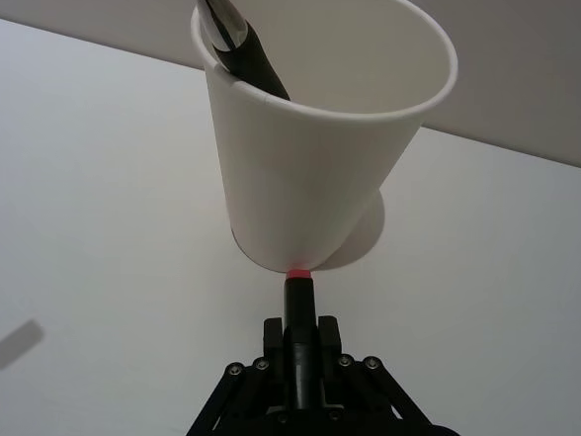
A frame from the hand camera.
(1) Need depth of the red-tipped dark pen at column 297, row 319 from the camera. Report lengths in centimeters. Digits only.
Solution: 15.6
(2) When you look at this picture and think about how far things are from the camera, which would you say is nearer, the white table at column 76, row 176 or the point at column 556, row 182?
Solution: white table at column 76, row 176
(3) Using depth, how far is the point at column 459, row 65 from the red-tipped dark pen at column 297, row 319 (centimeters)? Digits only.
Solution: 20.4
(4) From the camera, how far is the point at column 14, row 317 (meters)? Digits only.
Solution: 0.191
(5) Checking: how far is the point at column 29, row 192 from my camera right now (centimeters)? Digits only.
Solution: 22.8
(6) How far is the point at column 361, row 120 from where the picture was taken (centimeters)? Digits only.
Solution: 11.4
